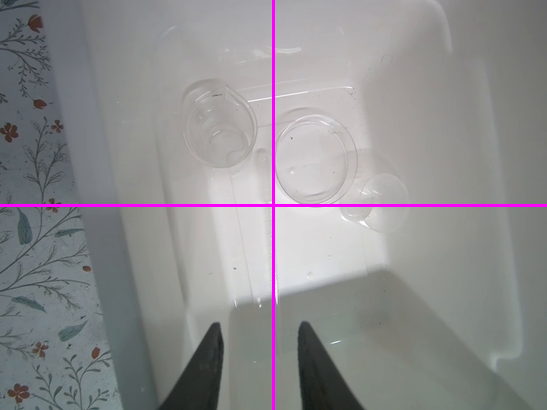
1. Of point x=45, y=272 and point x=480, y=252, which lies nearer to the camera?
point x=480, y=252
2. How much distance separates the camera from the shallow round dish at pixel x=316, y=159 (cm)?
26.4 centimetres
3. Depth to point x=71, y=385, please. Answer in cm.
23.0 centimetres
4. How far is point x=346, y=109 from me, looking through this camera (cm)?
27.0 centimetres
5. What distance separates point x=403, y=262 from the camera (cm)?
25.8 centimetres
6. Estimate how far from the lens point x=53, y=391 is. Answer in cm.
22.7 centimetres
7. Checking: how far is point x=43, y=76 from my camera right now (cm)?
21.9 centimetres
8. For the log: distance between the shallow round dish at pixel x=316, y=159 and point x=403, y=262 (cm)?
14.0 centimetres
